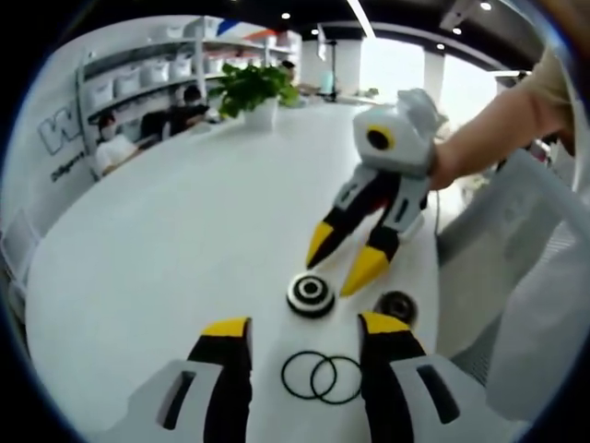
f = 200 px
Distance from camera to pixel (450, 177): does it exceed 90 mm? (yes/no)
yes
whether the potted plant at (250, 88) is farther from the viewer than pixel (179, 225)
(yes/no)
yes
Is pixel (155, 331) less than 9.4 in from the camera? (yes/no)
yes
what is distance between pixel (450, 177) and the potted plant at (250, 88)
around 69.1 cm
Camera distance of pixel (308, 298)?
around 15.8 cm
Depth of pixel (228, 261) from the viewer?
around 21.6 cm
